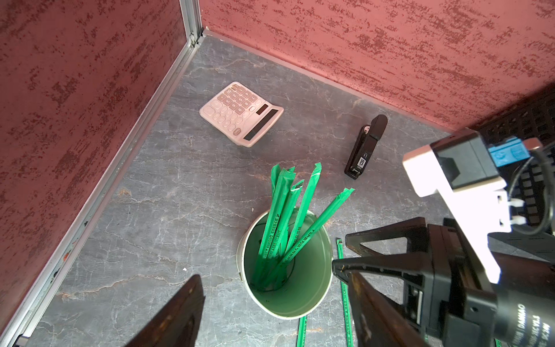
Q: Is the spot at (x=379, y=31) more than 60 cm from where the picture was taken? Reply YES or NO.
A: NO
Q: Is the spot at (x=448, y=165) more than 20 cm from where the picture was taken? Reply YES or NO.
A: NO
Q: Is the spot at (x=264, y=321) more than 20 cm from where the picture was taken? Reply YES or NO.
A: YES
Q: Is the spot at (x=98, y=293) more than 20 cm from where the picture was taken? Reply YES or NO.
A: YES
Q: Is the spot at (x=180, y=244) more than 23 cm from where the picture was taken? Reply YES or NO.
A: YES
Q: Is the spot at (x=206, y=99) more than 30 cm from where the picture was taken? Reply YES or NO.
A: YES
